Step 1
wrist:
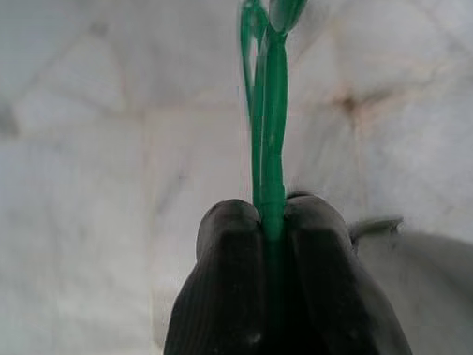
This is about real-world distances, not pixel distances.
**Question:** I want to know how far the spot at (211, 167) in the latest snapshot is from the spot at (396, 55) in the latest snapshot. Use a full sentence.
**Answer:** The estimated distance from the spot at (396, 55) in the latest snapshot to the spot at (211, 167) in the latest snapshot is 374 mm.

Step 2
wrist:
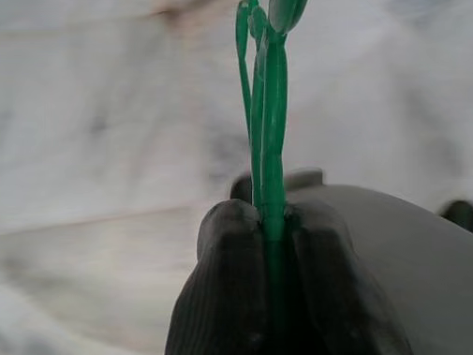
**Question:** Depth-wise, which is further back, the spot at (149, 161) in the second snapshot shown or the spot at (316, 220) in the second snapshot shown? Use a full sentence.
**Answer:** Between the spot at (149, 161) in the second snapshot shown and the spot at (316, 220) in the second snapshot shown, the greater distance from the camera belongs to the spot at (149, 161) in the second snapshot shown.

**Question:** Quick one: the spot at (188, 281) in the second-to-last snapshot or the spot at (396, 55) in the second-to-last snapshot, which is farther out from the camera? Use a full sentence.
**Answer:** Of the spot at (396, 55) in the second-to-last snapshot and the spot at (188, 281) in the second-to-last snapshot, the one with the larger depth is the spot at (396, 55) in the second-to-last snapshot.

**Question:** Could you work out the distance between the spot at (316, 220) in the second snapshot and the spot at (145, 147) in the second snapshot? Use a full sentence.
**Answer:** The distance separating the spot at (316, 220) in the second snapshot and the spot at (145, 147) in the second snapshot is roughly 559 mm.

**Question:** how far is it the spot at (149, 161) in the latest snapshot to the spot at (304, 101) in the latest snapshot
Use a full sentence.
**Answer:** The Euclidean distance from the spot at (149, 161) in the latest snapshot to the spot at (304, 101) in the latest snapshot measures 262 mm.

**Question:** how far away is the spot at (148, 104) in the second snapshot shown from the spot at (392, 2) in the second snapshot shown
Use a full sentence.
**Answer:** A string stretched from the spot at (392, 2) in the second snapshot shown to the spot at (148, 104) in the second snapshot shown would measure 408 mm.

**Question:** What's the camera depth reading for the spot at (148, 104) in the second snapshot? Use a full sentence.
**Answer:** The image puts the spot at (148, 104) in the second snapshot at a depth of 604 mm.

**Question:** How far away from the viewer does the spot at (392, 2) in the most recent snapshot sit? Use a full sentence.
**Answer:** In camera coordinates, the spot at (392, 2) in the most recent snapshot has a depth of 586 mm.

